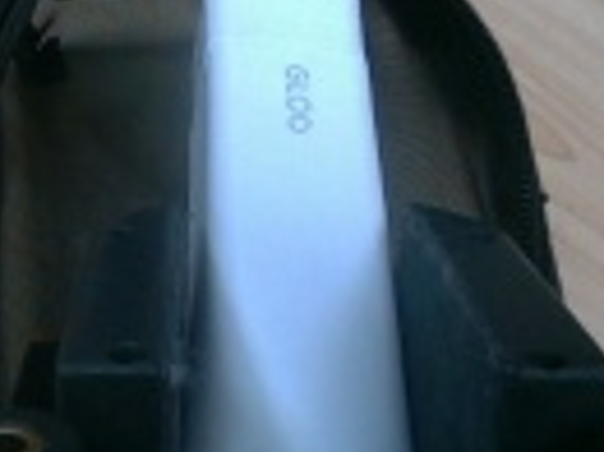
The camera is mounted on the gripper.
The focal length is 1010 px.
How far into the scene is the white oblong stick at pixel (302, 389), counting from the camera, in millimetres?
94 millimetres

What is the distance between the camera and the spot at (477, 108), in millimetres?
111 millimetres

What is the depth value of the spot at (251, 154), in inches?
4.7 inches

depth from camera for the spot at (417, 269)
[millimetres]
97 millimetres

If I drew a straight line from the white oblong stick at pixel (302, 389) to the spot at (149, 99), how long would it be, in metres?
0.137 metres

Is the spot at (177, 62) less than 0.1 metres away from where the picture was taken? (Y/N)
N

